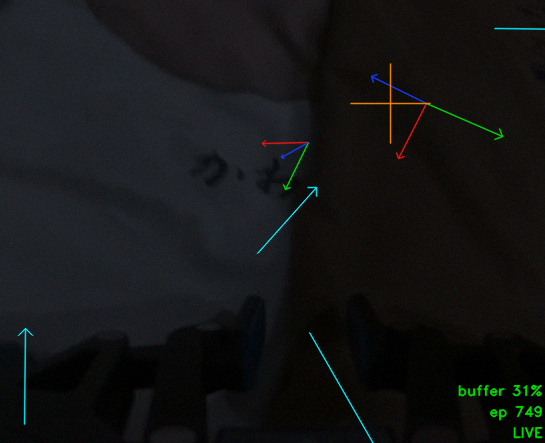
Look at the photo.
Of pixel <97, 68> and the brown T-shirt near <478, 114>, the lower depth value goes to pixel <97, 68>.
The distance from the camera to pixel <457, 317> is 20.7 centimetres.
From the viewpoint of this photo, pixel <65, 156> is 16.2 centimetres away.
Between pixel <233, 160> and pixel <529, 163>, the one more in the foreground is pixel <233, 160>.
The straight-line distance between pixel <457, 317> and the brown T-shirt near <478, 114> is 11.3 centimetres.
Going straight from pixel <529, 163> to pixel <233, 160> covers 17.7 centimetres.
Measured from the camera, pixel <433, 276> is 20.6 centimetres away.
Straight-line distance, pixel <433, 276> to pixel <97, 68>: 18.1 centimetres.
